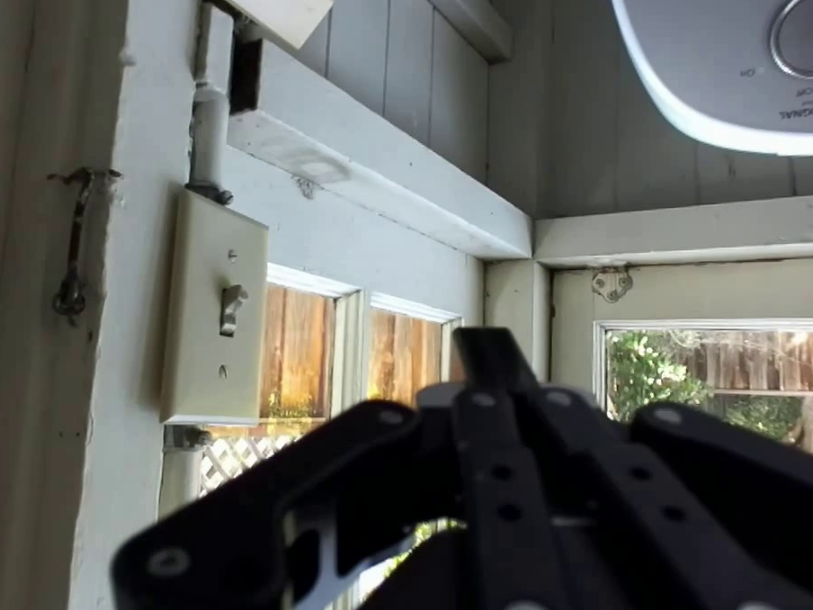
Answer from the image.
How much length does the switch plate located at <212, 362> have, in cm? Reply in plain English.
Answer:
The physical length of the switch plate located at <212, 362> comes to roughly 11.1 centimetres.
